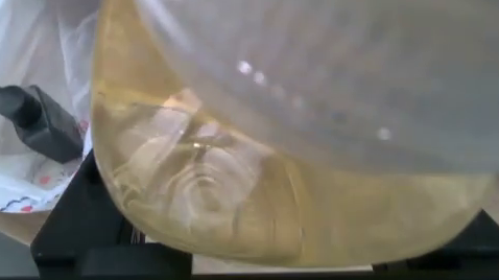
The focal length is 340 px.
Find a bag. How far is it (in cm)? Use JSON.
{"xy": [33, 47], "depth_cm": 44.8}
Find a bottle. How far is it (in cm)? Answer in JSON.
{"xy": [45, 125], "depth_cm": 35.4}
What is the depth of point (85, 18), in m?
0.51
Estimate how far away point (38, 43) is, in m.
0.46
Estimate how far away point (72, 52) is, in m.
0.49
